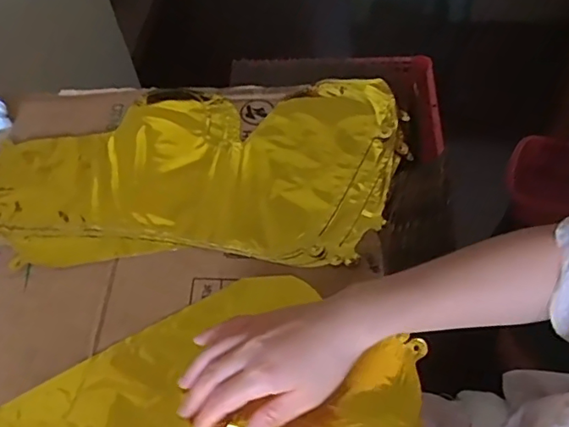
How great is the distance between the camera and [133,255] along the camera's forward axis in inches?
20.41

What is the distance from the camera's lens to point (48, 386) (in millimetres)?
455

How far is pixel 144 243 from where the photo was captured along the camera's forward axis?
52.8 cm

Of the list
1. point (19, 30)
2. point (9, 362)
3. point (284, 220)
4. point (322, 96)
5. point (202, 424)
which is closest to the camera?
point (202, 424)

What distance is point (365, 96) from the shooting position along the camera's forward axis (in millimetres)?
630

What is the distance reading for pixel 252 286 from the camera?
1.633 feet

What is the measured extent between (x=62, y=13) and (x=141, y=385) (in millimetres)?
1199

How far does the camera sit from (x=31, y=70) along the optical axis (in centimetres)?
142.4

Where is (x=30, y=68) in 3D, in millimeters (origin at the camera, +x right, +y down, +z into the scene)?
(-652, -372, 1421)

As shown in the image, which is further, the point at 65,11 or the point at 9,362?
the point at 65,11

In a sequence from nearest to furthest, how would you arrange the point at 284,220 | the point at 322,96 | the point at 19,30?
the point at 284,220
the point at 322,96
the point at 19,30

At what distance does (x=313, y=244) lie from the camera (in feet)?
1.72

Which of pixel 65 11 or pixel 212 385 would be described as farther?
pixel 65 11

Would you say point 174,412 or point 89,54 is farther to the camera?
point 89,54

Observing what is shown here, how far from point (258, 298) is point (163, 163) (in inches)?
7.29

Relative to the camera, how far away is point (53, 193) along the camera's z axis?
57.3 cm

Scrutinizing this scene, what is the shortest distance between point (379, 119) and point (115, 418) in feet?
1.29

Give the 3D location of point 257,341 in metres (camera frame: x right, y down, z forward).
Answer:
(-0.019, 0.091, 0.402)

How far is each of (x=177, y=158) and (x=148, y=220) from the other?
3.16 inches

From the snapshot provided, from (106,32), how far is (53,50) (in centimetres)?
14.1

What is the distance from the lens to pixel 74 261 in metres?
0.52

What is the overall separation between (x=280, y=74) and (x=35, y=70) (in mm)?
746

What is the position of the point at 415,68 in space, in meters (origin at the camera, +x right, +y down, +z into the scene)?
(0.249, -0.277, 1.075)
